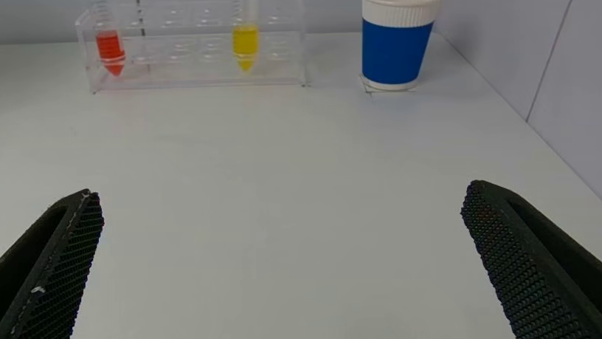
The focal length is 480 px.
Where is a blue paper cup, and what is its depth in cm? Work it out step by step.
Position in the image: (400, 4)
Edge pixels: (362, 36), (428, 36)
Span in pixels = 428 - 362 = 66 px
Real span ~ 6.3 cm
Depth = focal length * real span / span in pixels = 480 * 6.3 / 66 = 45.8 cm
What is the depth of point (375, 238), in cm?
32.1
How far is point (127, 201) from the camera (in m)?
0.363
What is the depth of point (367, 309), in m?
0.274
